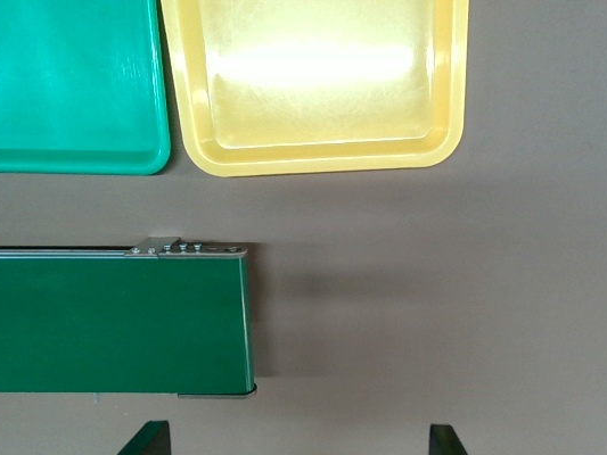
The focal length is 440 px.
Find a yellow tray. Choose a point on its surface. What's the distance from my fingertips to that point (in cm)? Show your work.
Where the fingertips would meet: pixel (304, 435), depth ≈ 16.4 cm
Yellow tray: pixel (293, 85), depth ≈ 42.4 cm
Ahead = object depth − fingertip depth = 42.4 − 16.4 = 26.0 cm
Right of the fingertips ≈ -2.8 cm
Down from the fingertips ≈ -24.2 cm
Distance = √(ahead² + right² + down²) = √(26.0² + (-2.8)² + (-24.2)²) = 35.6 cm
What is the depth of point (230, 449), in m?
0.576
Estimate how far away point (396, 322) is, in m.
0.509
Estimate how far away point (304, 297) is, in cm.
50.0
